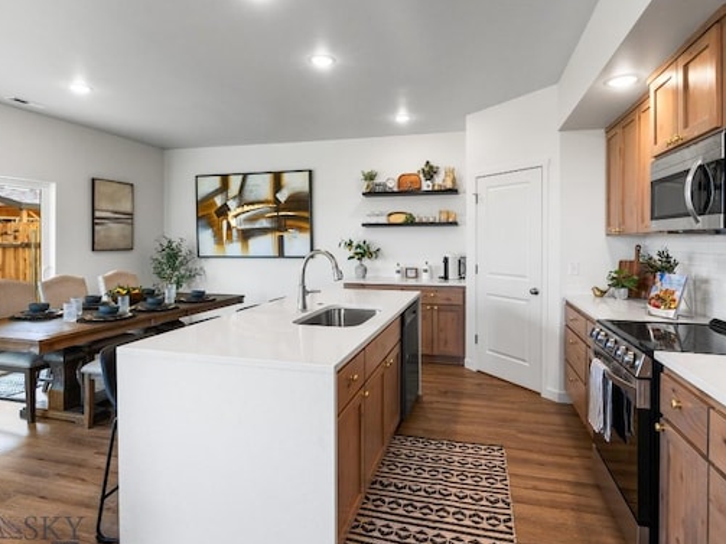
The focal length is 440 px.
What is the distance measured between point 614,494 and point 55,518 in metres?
2.67

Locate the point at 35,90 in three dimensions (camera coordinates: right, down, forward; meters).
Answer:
(-2.80, -1.56, 3.80)

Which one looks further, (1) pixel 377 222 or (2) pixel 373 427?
(1) pixel 377 222

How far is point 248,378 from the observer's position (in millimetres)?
1690

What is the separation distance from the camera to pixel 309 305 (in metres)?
3.03

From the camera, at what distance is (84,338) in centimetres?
297

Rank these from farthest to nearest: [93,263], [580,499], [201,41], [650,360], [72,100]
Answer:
[93,263]
[72,100]
[201,41]
[580,499]
[650,360]

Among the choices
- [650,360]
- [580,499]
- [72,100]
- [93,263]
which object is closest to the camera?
[650,360]

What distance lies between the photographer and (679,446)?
1566mm

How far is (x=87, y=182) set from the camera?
5.12m

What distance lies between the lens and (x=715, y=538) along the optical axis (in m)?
1.33

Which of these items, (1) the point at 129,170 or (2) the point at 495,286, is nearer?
(2) the point at 495,286

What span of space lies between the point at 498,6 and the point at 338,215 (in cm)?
353

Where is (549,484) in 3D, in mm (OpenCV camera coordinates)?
(1029, 1168, 2461)

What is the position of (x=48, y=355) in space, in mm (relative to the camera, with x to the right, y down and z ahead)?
(-2356, 623, 3386)

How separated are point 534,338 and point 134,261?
196 inches

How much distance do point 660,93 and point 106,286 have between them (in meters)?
4.81

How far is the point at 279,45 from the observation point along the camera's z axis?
9.60 ft

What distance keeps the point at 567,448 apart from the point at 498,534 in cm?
109

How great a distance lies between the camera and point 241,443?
5.62 feet

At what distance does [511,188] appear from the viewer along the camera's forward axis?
4074mm

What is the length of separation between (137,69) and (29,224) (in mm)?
2456

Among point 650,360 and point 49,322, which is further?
point 49,322
